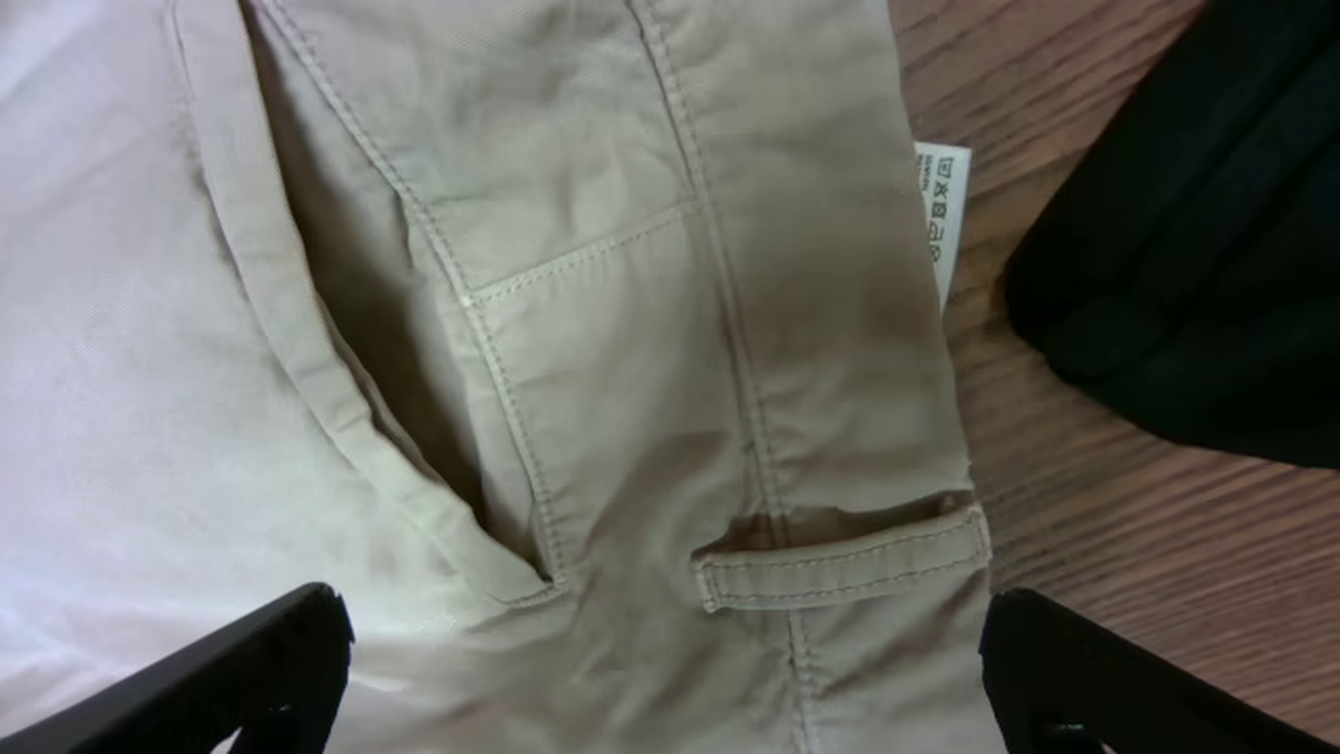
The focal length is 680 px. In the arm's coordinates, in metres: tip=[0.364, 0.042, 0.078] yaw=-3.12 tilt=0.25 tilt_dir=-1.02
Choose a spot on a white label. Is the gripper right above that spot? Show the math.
White label: at (943, 160)
Where the gripper would land: (705, 441)
Gap right in the picture ≈ 0.053 m
Gap up in the picture ≈ 0.069 m
Picture right, in the arm's axes = (cos(yaw), sin(yaw)) = (cos(-3.12), sin(-3.12)) = (-1.000, -0.022)
Picture up, in the arm's axes = (-sin(yaw), cos(yaw)) = (0.022, -1.000)
Move = gap right × picture right + gap up × picture up = 0.053 × (-1.000, -0.022) + 0.069 × (0.022, -1.000) = (-0.051, -0.070) m
Goal = tip + move = (0.364, 0.042) + (-0.051, -0.070) = (0.313, -0.028) m
Distance to move = √((-0.051)² + (-0.070)²) = 0.087 m
Lined up (within 0.02 m)? 0.087 ≥ 0.02, so no
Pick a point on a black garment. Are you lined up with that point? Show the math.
Black garment: at (1175, 279)
Where the gripper would land: (705, 441)
Gap right in the picture ≈ 0.103 m
Gap up in the picture ≈ 0.044 m
Picture right, in the arm's axes = (cos(yaw), sin(yaw)) = (cos(-3.12), sin(-3.12)) = (-1.000, -0.022)
Picture up, in the arm's axes = (-sin(yaw), cos(yaw)) = (0.022, -1.000)
Move = gap right × picture right + gap up × picture up = 0.103 × (-1.000, -0.022) + 0.044 × (0.022, -1.000) = (-0.102, -0.046) m
Goal = tip + move = (0.364, 0.042) + (-0.102, -0.046) = (0.262, -0.004) m
Distance to move = √((-0.102)² + (-0.046)²) = 0.112 m
Lined up (within 0.02 m)? 0.112 ≥ 0.02, so no
